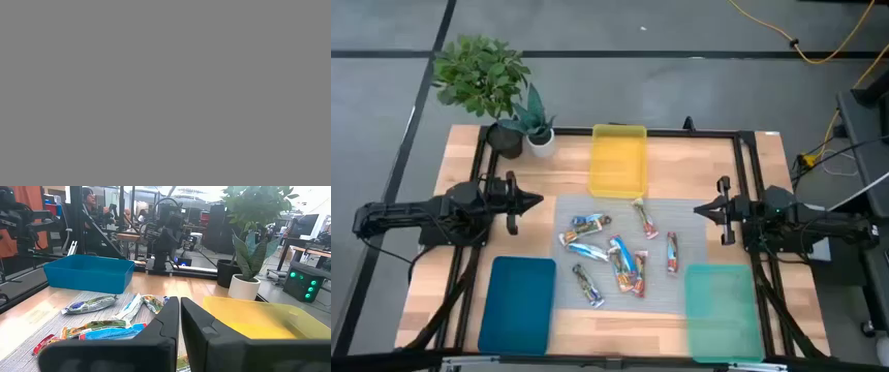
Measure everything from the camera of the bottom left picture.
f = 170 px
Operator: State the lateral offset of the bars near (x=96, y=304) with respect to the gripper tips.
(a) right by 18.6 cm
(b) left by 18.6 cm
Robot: b
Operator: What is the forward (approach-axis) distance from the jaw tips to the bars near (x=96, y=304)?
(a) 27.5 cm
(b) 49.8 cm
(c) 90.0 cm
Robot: a
